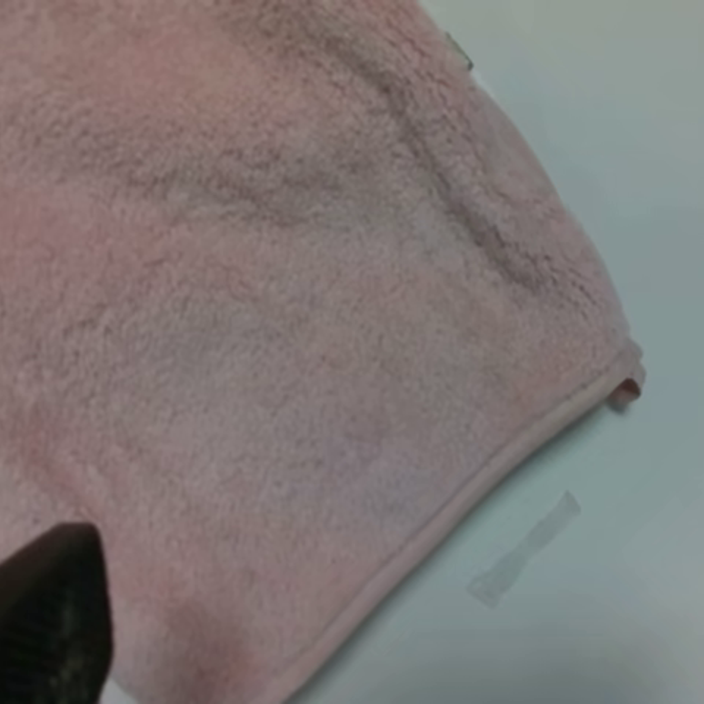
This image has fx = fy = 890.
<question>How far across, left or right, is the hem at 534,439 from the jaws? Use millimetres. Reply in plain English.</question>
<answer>Seen from the wrist camera, the hem at 534,439 is offset from the fingertips by 30mm to the right.</answer>
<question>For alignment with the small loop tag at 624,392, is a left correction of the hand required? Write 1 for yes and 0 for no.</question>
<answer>0</answer>
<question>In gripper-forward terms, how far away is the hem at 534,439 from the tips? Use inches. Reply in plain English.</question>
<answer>Along where the gripper points, the separation between its tips and the hem at 534,439 is 4.0in.</answer>
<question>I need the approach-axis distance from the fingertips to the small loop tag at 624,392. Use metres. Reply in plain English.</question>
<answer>The fingertips would draw level with the small loop tag at 624,392 after a forward move of 0.126m.</answer>
